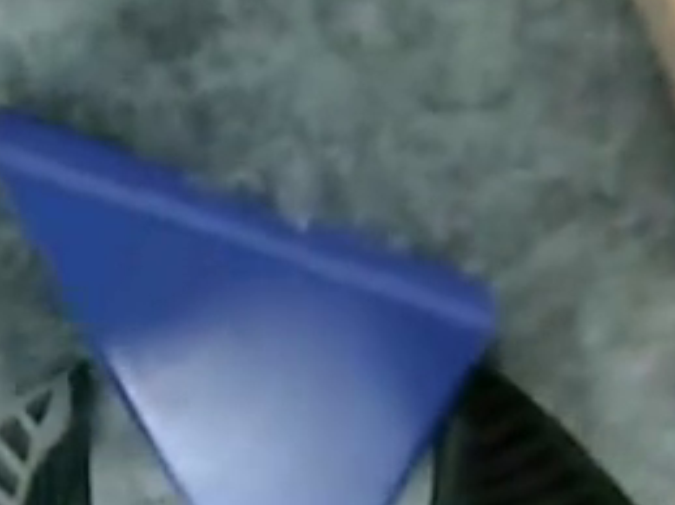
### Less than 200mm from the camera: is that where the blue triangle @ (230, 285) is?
yep

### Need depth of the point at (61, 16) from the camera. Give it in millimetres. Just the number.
107

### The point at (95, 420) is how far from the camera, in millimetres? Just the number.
122

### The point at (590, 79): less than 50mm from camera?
nope

